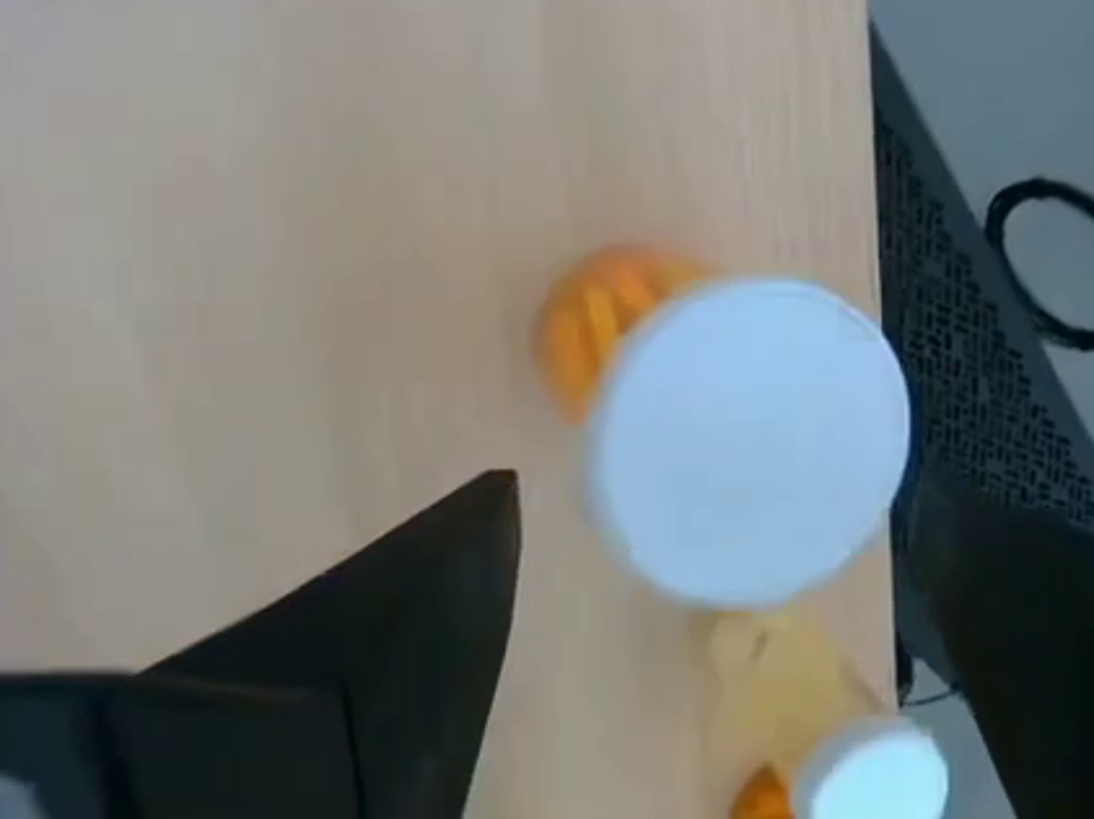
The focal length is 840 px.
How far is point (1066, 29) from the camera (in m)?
1.239
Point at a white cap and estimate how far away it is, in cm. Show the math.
Location: (753, 415)
Endpoints: (749, 281), (749, 607)
Apparent span = 607 − 281 = 326 px
True span ≈ 4.5 cm
Depth = focal length × true span ÷ apparent span = 840 × 4.5 ÷ 326 = 11.6 cm
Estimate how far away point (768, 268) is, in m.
0.173
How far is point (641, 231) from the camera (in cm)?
16.4
